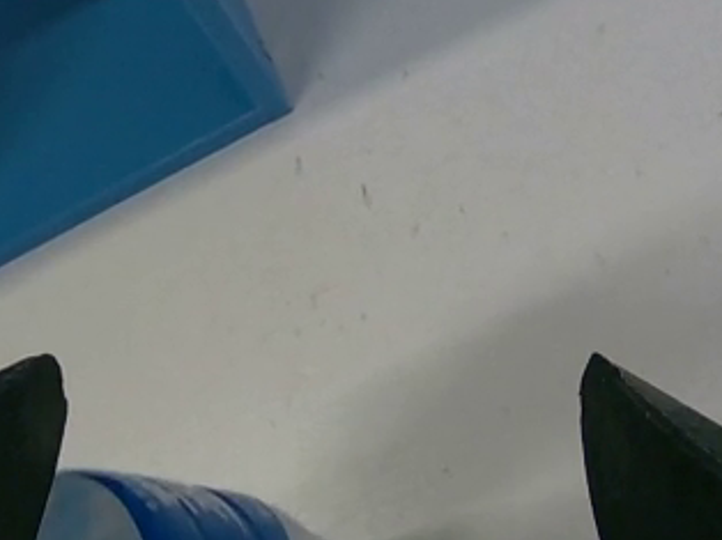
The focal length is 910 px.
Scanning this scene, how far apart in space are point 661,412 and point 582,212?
9.40 inches

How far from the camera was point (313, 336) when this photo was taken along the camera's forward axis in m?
0.36

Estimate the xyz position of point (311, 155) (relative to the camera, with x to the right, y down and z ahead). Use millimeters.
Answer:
(-22, -50, 397)

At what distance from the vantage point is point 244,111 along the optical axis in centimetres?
40.4

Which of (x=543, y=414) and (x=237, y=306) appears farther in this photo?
(x=237, y=306)

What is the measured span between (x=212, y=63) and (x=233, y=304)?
121 mm

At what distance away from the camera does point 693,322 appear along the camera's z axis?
318mm

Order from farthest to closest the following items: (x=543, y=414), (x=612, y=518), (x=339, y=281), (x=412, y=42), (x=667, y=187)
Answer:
(x=412, y=42), (x=339, y=281), (x=667, y=187), (x=543, y=414), (x=612, y=518)

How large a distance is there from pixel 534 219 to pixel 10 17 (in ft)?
1.02

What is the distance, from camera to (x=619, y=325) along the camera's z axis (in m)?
0.33

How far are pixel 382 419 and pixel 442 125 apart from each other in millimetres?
128

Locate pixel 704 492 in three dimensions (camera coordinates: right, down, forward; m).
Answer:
(0.037, 0.024, 0.097)

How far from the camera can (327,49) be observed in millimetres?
418

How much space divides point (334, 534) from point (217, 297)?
0.11 m

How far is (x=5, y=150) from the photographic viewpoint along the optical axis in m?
0.44

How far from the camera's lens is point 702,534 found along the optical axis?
0.10 metres

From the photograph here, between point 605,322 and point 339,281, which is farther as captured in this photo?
point 339,281

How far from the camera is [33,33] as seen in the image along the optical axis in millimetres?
473

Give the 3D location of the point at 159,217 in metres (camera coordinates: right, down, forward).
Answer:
(-0.091, -0.024, 0.408)

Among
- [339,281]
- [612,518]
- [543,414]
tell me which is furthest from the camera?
[339,281]

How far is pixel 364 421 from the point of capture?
340 millimetres

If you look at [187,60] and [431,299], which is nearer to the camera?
[431,299]

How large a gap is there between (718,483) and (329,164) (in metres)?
0.31
